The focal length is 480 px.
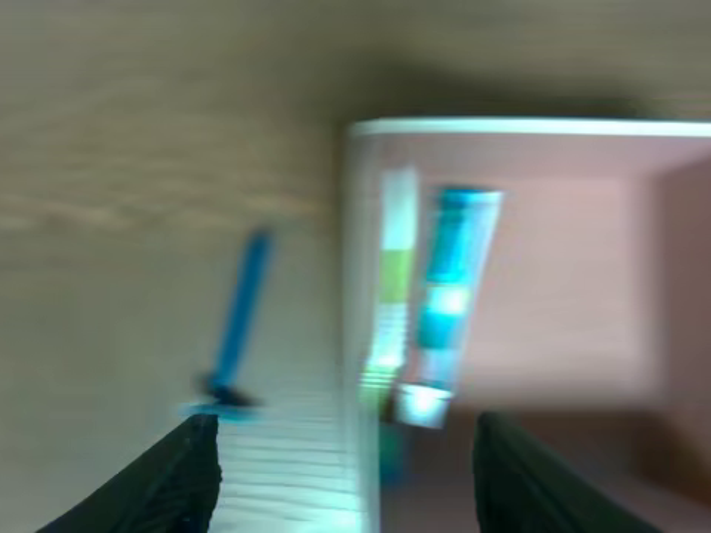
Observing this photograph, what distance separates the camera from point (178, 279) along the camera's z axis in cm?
29.1

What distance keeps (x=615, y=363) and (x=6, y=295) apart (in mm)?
376

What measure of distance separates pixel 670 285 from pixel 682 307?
0.057 feet

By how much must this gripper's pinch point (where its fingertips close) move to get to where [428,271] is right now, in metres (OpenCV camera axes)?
(0.049, -0.031, 0.196)

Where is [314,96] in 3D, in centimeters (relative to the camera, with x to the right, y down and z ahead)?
(-2.6, -10.7, 30.2)

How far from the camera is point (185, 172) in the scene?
295 millimetres

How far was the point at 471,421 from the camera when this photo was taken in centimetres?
29.2

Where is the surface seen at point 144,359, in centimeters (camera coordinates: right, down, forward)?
(-12.9, 5.6, 28.7)

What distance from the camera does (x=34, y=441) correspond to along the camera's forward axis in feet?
0.921

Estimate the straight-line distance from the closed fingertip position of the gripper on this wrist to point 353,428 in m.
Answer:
0.206

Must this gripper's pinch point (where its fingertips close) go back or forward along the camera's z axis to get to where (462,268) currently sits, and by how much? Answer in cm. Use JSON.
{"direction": "forward", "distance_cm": 18.7}

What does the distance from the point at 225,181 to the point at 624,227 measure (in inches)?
9.80

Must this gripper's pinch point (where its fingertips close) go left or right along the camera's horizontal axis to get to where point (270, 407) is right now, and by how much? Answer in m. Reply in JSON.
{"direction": "left", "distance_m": 0.047}

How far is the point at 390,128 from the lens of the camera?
21.4 cm

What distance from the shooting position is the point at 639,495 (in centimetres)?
29.0

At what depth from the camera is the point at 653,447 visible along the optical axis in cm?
29.7

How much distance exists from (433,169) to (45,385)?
0.268 meters

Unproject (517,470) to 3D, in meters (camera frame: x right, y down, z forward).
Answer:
(0.024, 0.030, 0.071)

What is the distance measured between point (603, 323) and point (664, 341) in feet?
0.129

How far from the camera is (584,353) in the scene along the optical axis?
0.298 meters

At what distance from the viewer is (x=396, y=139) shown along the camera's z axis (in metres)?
0.228

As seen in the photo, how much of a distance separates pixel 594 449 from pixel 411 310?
140 mm
